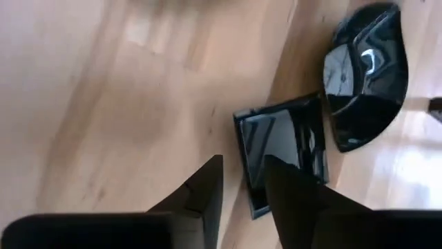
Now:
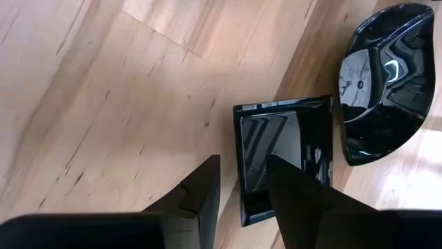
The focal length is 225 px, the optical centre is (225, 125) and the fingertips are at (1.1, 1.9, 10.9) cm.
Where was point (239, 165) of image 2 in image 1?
[244, 164]
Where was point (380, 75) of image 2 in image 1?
[359, 67]
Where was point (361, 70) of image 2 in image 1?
[342, 65]
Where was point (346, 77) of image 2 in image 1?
[329, 73]
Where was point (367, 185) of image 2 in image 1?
[359, 168]
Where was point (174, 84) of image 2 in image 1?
[177, 99]
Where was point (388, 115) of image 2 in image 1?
[370, 103]
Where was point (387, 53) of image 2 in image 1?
[363, 46]
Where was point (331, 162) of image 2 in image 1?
[325, 151]
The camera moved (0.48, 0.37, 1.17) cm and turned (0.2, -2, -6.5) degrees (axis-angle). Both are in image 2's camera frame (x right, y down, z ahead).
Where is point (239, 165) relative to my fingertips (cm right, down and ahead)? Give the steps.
Same point in image 1: (244, 164)
Lens distortion: small
With the camera's turn undone = (244, 164) rotated by (-0.2, 2, 6.5) degrees = (247, 167)
Shift in x = 247 - 239 = 8 px, too small to triangulate
Estimated depth: about 11.1 cm
Right of the camera = (x - centre x) * depth / focal length = (239 - 225) * 11.1 / 225 = 0.7 cm
Down from the camera = (y - centre y) * depth / focal length = (165 - 125) * 11.1 / 225 = 2.0 cm
Offset = (right, down, depth) - fingertips = (0.7, 2.0, 11.1) - (1.1, 1.9, 10.9) = (-0.4, 0.1, 0.2) cm
Between the fingers? yes
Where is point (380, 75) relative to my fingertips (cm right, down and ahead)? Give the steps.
Same point in image 1: (359, 67)
Lens distortion: small
With the camera's turn undone = (359, 67) rotated by (-0.2, 2, 6.5) degrees = (376, 83)
Shift in y = 83 - 75 = 8 px, too small to triangulate
Estimated depth: about 13.4 cm
Right of the camera: about 9.4 cm
Down from the camera: about -3.0 cm
Offset = (right, down, depth) - fingertips = (9.4, -3.0, 13.4) - (1.1, 1.9, 10.9) = (8.3, -4.9, 2.5) cm
Between the fingers? no
